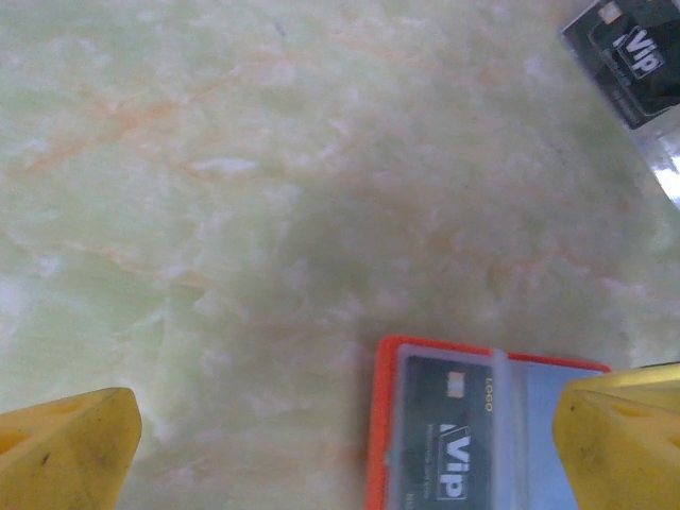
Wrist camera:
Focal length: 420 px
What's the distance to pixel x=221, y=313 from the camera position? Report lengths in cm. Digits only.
18.5
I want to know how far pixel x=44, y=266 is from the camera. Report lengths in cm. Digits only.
16.9
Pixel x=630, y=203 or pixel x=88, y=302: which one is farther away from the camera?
pixel x=630, y=203
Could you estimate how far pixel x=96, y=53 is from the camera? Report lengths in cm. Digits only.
19.6
